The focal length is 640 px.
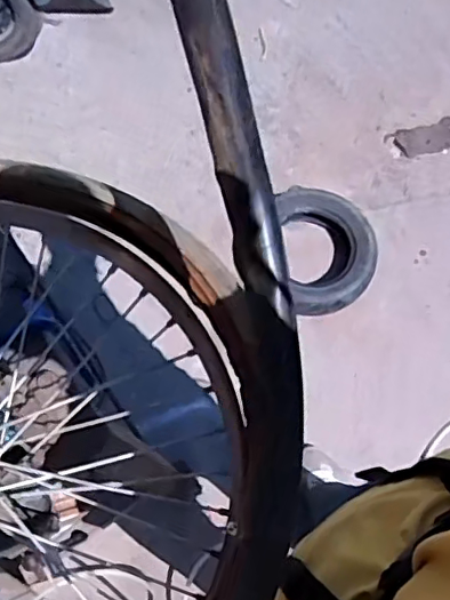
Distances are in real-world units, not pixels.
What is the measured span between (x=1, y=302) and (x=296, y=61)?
1307 mm

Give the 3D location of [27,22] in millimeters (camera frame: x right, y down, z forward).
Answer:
(-496, -678, 1652)

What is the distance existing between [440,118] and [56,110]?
1.02 meters

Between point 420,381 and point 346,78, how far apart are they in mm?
854

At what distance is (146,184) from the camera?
1777 mm

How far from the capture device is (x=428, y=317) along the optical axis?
1612mm

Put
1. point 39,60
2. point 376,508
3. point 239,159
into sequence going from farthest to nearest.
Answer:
point 39,60 > point 376,508 > point 239,159

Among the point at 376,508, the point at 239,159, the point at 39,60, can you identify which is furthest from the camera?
the point at 39,60

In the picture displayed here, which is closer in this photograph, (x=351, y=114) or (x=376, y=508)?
(x=376, y=508)

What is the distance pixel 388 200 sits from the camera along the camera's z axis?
5.699 feet

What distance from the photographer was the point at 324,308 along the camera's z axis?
155.2 cm

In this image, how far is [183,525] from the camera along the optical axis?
4.385ft

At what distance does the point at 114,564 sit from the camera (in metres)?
1.29

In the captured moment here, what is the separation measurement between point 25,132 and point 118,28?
40.5cm

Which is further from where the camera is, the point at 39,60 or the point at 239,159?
the point at 39,60

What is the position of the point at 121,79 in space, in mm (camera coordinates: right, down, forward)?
(-288, -585, 1807)

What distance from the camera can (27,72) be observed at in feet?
5.64

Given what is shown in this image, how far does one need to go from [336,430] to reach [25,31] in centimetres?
124.6

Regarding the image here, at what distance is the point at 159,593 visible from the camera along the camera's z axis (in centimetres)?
129.8

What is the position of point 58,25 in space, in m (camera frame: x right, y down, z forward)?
(-0.448, -0.713, 1.769)

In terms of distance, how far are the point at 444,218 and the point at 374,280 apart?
28.9 centimetres

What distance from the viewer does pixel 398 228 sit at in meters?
1.69
